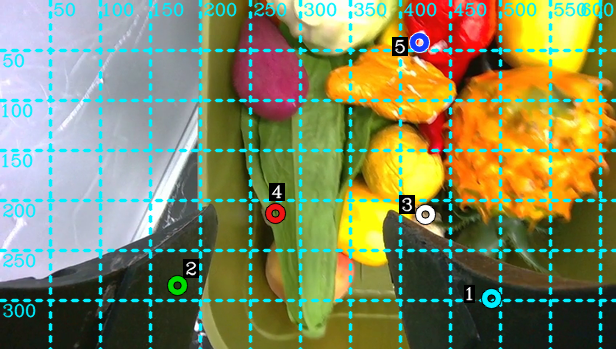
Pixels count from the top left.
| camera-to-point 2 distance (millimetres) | 105 |
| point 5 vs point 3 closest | point 5 |
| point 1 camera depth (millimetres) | 62 |
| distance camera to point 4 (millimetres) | 236 |
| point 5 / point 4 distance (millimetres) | 159 |
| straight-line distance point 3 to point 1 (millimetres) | 239 |
